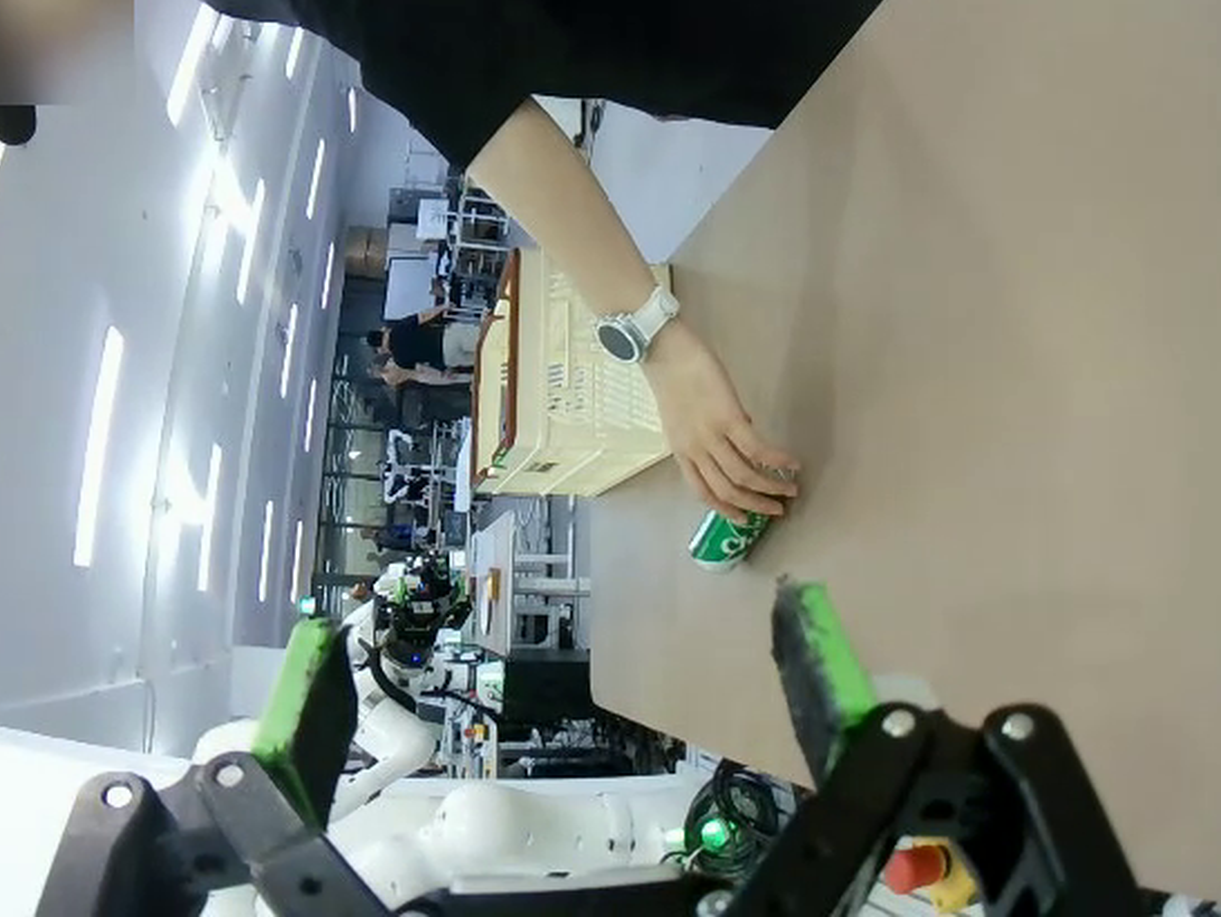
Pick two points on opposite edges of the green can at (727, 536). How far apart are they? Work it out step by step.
Actual span ≈ 5.0 cm
Edge pixels: (703, 520), (747, 550)
Span in the image = √((747 - 703)² + (550 - 520)²) = 53 px
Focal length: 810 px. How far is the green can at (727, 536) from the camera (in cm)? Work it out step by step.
Depth = focal length · actual span / span in the image = 810 · 5.0 / 53 = 76.4 cm
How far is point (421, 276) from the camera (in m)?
5.35
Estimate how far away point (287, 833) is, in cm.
8.6
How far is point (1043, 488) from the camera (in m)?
0.39
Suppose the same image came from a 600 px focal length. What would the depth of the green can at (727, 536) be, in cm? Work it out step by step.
Depth = focal length · actual span / span in the image = 600 · 5.0 / 53 = 56.6 cm
